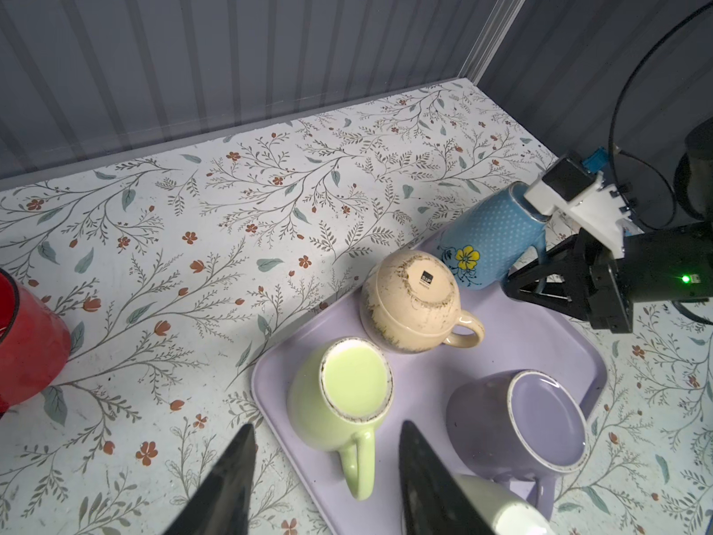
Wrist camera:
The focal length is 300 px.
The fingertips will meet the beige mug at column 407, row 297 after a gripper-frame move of 3.1 in right, 2.4 in down and 6.9 in forward.
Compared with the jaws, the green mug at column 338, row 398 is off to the right.
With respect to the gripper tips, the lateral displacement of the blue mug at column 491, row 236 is 7.0 in right.
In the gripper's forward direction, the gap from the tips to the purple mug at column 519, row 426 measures 4.0 in.
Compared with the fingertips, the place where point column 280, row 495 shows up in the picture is lower.
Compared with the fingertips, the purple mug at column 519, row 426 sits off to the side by 6.2 in right.
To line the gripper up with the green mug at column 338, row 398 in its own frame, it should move 0.4 in right and 3.2 in down.
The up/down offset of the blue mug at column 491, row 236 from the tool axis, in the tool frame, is 1.1 in down.
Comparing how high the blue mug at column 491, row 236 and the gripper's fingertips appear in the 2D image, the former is higher.
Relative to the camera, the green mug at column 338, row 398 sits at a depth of 8.2 in.
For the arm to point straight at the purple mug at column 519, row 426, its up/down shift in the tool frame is 5.1 in down.
